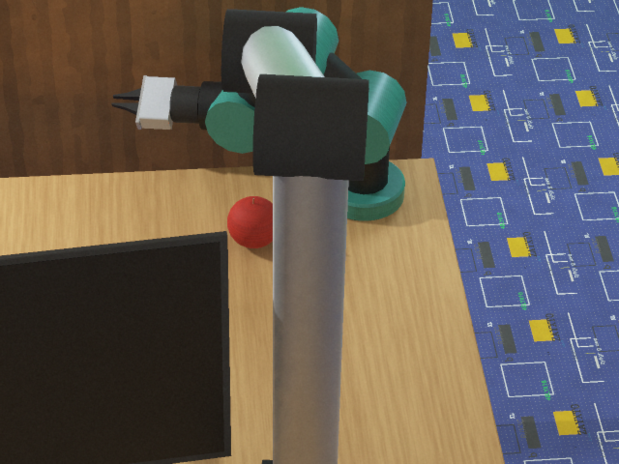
The camera is separated from point (52,444) by 2.22 metres.
The scene depth at point (545,410) is 3.75 metres.
From where the picture was taken, point (198,315) is about 2.13 metres away.
From the look of it, point (142,91) is 2.93 metres from the camera.
